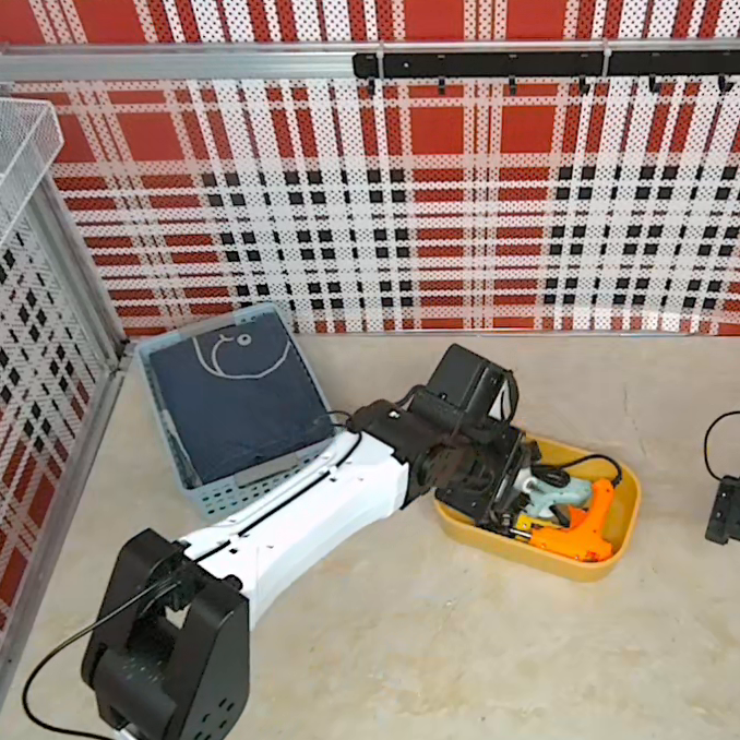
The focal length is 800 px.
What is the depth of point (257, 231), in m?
1.142
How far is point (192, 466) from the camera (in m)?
1.031
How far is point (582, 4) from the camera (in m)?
0.887
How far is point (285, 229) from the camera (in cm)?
114.2
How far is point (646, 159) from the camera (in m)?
1.056
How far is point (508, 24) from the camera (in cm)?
90.3
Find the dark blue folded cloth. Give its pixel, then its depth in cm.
(235, 397), 108.2 cm
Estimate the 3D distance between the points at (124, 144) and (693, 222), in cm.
77.0
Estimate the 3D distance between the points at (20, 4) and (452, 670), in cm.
88.1
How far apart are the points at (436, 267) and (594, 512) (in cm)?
46.4
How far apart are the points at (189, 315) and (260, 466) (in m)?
0.391
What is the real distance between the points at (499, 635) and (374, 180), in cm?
61.3
